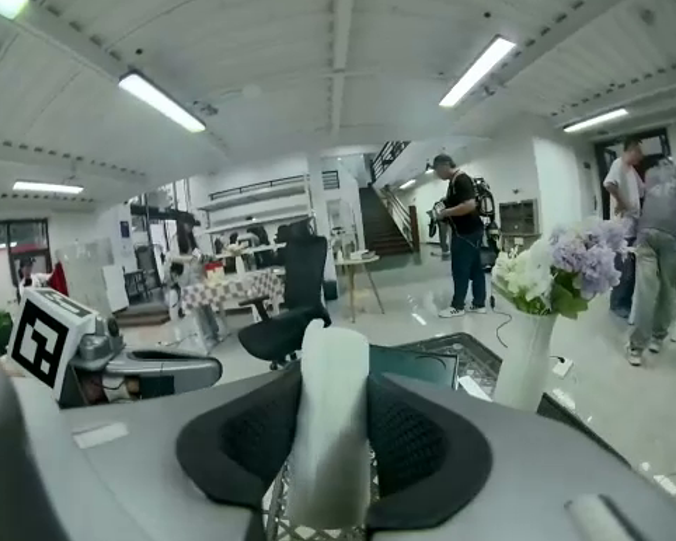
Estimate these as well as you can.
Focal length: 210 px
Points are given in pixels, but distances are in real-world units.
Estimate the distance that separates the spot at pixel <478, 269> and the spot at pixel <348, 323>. 62in
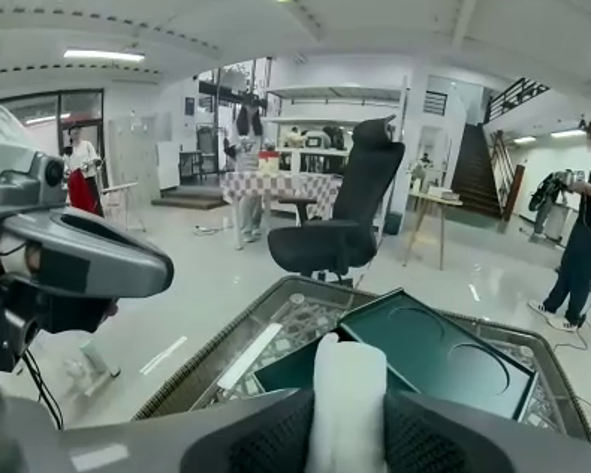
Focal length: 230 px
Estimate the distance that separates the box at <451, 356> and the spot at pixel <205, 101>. 301in
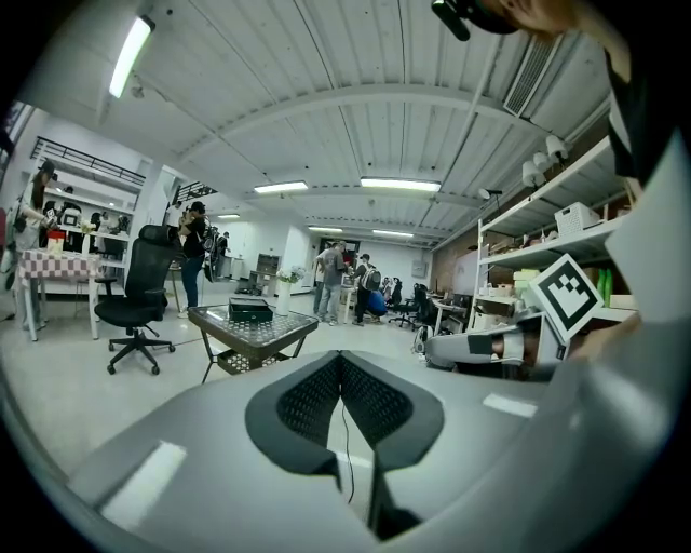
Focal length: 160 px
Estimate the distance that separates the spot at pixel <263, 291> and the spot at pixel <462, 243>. 224in
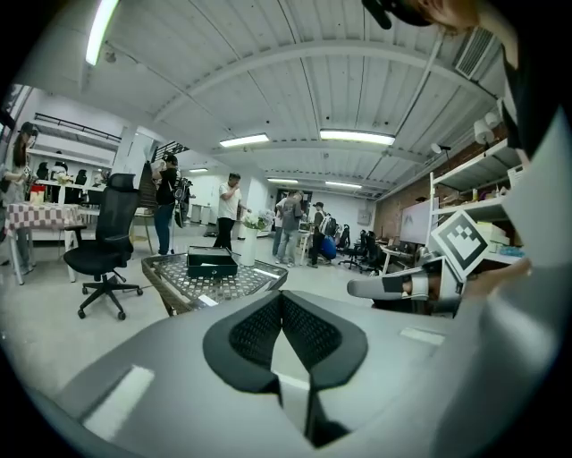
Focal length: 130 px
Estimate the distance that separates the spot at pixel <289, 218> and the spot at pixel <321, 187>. 110in
